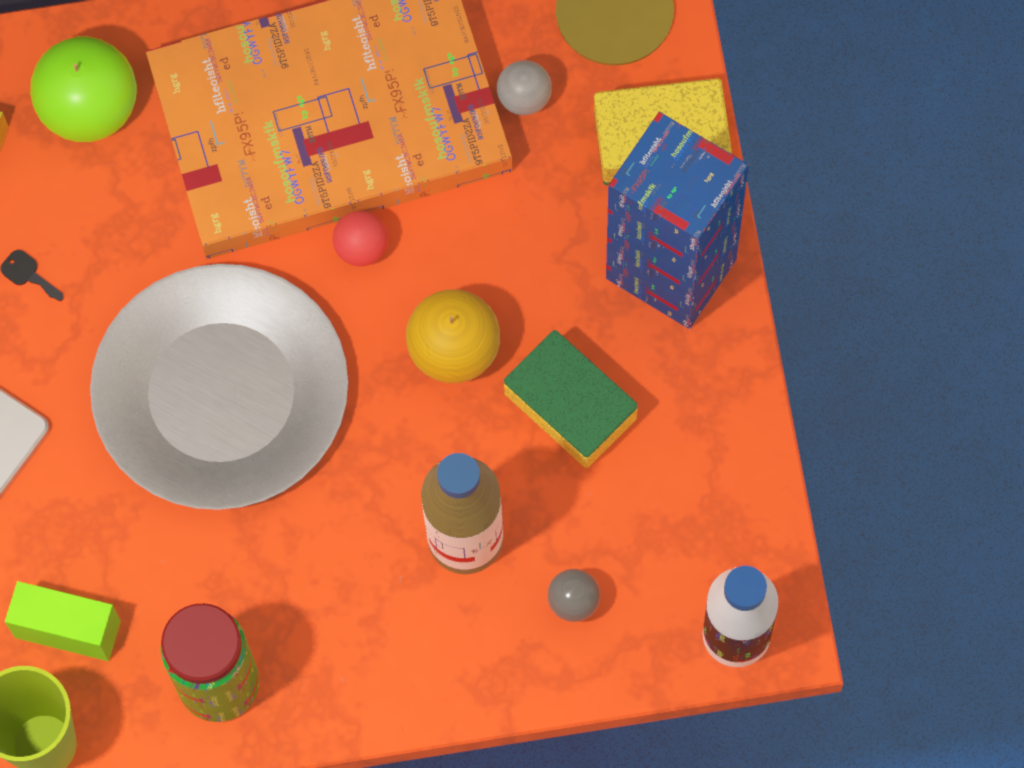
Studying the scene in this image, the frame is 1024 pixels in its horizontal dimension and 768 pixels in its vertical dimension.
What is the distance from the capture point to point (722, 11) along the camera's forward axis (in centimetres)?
366.3

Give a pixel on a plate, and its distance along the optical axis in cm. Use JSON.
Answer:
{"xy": [219, 386], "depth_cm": 265.6}

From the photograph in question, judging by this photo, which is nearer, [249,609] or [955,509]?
[249,609]

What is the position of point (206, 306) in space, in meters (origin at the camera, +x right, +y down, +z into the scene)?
(-0.235, -0.060, 2.670)

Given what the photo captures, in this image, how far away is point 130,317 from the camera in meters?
2.659

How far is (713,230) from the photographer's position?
8.242 feet

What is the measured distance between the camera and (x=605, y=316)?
8.766ft

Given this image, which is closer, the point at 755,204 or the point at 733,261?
the point at 733,261

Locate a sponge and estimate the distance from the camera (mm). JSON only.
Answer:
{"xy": [570, 398], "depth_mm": 2617}

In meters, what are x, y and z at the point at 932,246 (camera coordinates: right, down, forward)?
(0.433, -0.142, 3.578)

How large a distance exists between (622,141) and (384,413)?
27.9cm

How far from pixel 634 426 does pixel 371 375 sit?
20.5cm

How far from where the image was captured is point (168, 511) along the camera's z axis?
263.0 centimetres

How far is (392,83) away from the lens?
270.0 cm

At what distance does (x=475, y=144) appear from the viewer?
2.683 m

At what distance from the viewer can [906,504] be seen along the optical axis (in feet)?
11.464

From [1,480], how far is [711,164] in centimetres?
59.3

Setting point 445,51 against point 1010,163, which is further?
point 1010,163

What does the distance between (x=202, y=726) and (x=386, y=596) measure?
0.550 ft
